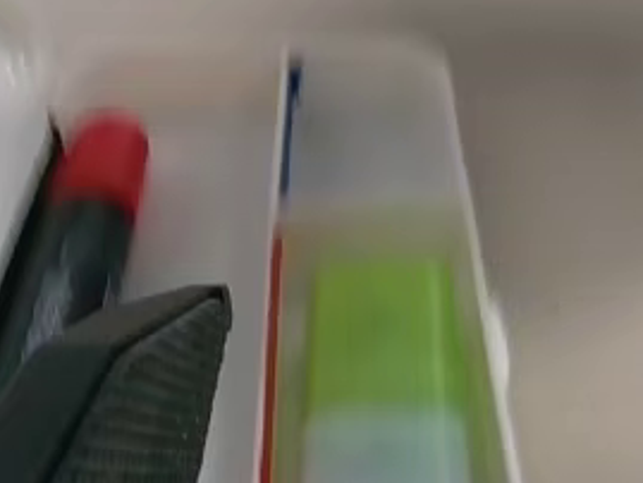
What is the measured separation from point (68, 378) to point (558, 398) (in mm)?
104

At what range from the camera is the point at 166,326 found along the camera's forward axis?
89mm

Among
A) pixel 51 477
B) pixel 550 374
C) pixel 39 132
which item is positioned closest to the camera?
pixel 51 477

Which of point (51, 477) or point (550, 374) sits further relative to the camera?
point (550, 374)

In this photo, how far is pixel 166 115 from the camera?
0.733 ft

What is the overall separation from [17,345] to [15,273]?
2.1 centimetres

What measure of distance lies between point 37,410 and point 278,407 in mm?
87

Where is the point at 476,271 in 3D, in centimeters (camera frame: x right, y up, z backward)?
(2.8, -0.5, -17.0)

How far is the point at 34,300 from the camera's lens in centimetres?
17.2

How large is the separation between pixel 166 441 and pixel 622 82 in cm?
17.9

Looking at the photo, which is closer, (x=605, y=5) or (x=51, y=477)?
(x=51, y=477)

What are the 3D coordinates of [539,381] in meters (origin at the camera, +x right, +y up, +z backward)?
(0.038, -0.025, -0.163)

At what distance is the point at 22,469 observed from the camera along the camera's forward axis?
0.067 meters

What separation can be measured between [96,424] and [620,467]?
0.335 ft

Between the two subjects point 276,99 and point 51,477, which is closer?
point 51,477

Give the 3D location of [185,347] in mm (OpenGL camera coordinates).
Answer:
(-13, -10, -92)

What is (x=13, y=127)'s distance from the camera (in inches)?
8.26

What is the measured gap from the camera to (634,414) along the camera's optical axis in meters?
0.155

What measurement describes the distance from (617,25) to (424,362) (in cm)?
13.8

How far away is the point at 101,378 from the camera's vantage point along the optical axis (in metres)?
0.076

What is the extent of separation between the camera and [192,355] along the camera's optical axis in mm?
95

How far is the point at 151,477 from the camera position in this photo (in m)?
0.082

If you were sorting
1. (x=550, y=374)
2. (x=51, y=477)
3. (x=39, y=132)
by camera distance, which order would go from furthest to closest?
(x=39, y=132)
(x=550, y=374)
(x=51, y=477)
